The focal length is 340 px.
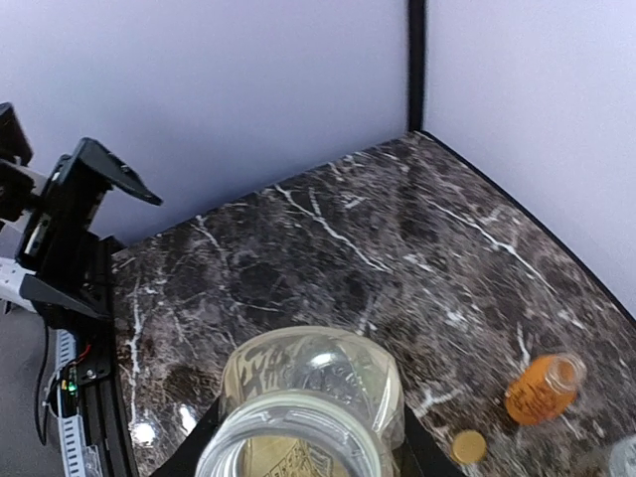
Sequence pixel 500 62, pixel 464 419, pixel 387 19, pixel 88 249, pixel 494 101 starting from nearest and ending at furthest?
1. pixel 88 249
2. pixel 464 419
3. pixel 500 62
4. pixel 494 101
5. pixel 387 19

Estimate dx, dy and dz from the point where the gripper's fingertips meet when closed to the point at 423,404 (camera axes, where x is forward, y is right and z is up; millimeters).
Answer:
(256, 134, -141)

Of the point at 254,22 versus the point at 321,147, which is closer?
the point at 254,22

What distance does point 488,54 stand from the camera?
1.551ft

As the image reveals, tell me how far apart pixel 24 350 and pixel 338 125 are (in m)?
0.77

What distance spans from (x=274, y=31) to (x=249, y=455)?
591mm

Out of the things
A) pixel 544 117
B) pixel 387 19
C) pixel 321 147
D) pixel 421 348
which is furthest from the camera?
pixel 321 147

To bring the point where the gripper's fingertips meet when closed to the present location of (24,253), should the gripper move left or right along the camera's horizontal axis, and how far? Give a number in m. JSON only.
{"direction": "left", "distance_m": 0.231}

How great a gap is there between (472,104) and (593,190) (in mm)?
284

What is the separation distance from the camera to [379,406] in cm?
7.5

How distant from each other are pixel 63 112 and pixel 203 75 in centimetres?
24.4

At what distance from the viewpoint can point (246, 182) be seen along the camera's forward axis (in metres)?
0.68

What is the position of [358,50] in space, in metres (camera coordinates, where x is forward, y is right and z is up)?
(0.585, 0.096, 0.365)

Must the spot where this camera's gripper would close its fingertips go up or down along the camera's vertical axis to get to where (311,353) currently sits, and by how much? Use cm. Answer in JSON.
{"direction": "up", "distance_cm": 2.2}

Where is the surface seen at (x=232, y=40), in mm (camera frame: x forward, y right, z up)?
(481, -125, 324)

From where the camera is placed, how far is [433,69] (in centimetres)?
62.0

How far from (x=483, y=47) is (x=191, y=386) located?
0.70 m

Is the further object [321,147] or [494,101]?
[321,147]

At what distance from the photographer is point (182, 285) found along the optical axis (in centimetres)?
51.6

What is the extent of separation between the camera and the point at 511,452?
28.7 centimetres

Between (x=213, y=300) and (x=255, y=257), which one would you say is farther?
(x=255, y=257)

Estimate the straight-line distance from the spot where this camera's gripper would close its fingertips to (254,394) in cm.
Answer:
2.4

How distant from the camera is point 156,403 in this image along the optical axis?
1.264ft

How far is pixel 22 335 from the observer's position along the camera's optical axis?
0.47 m

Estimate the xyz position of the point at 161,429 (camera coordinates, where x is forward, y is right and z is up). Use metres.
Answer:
(0.361, -0.188, -0.243)

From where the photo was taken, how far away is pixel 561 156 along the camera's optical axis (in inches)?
16.74

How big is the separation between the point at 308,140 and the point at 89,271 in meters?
0.50
